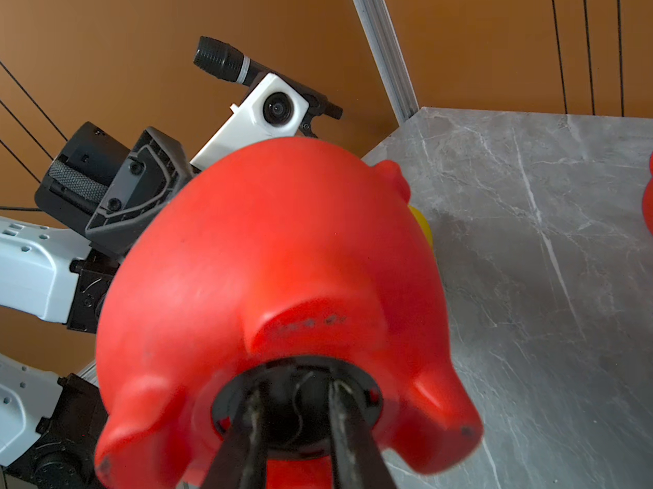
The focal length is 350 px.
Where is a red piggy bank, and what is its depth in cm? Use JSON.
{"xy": [283, 259], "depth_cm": 7.8}
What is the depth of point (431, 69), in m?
0.726
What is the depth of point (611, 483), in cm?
23.6
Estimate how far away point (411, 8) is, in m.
0.682
